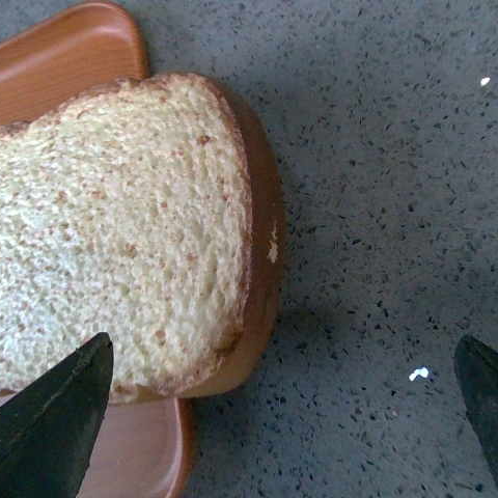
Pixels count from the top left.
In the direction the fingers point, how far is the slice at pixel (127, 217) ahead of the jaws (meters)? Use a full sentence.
Depth-wise, along the approach, the slice at pixel (127, 217) lies in front of the fingers by 0.047 meters.

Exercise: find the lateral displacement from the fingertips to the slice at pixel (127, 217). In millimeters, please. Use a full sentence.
The lateral shift required before the jaws line up with the slice at pixel (127, 217) is 48 millimeters to the left.

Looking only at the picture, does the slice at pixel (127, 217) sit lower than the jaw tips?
No.

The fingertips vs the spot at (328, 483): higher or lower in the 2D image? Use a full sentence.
The fingertips are higher in the 2D image.

